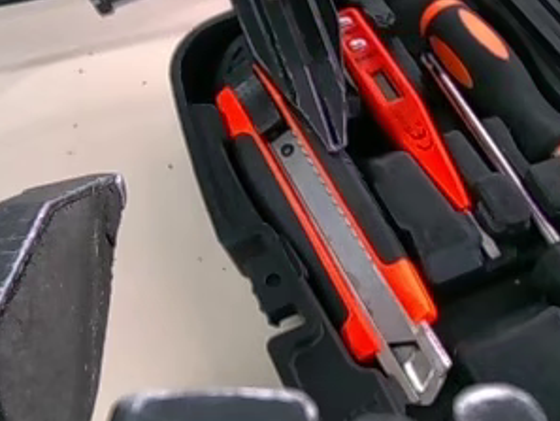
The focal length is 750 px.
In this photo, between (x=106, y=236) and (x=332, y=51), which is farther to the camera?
(x=332, y=51)

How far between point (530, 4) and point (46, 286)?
0.263 metres

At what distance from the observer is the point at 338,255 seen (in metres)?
0.236

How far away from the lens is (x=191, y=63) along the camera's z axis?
287 mm

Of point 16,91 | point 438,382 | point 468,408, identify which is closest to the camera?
point 468,408

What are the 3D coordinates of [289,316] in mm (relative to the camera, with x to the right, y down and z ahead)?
(3, 31, 228)

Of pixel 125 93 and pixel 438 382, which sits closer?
pixel 438 382

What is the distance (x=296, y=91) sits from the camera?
245 millimetres

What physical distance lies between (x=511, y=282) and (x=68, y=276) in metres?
0.186

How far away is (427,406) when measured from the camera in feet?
0.701

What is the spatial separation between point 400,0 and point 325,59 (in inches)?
3.41

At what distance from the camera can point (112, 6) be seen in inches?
9.69

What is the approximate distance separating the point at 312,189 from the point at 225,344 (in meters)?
0.058

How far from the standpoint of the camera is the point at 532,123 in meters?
0.261

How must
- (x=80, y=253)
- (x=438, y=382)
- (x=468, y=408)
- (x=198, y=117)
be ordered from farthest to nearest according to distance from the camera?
(x=198, y=117), (x=438, y=382), (x=80, y=253), (x=468, y=408)

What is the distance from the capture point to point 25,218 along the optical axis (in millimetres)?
76

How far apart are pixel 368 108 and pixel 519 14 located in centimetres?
7.2

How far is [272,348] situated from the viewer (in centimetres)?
21.9

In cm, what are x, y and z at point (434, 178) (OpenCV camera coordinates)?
(5.3, -1.1, 25.3)

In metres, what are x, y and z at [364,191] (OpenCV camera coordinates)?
(0.028, -0.007, 0.247)

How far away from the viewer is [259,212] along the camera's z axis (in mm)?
256

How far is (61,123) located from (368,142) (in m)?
0.129

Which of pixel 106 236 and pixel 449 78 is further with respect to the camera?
pixel 449 78
